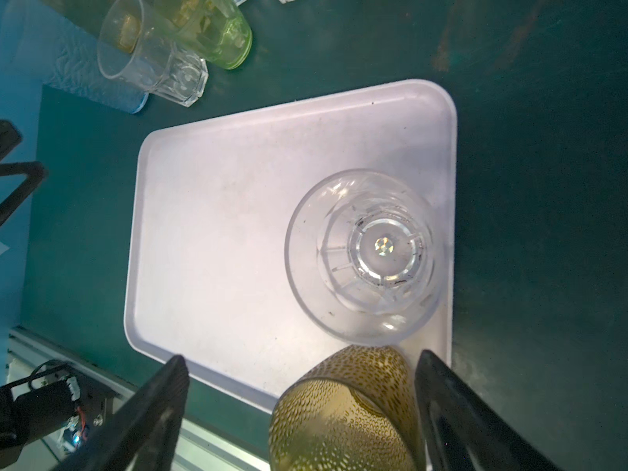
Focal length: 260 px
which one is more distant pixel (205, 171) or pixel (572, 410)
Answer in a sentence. My answer is pixel (205, 171).
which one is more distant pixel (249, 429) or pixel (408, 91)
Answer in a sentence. My answer is pixel (249, 429).
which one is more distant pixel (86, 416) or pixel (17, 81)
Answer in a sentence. My answer is pixel (17, 81).
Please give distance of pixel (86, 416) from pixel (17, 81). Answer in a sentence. They're about 65.2 cm apart.
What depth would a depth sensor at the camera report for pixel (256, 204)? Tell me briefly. 27.4 cm from the camera.
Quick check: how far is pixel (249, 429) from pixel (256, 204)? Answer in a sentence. They're about 21.4 cm apart.
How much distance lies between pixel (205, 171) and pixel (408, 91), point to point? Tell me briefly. 23.1 cm
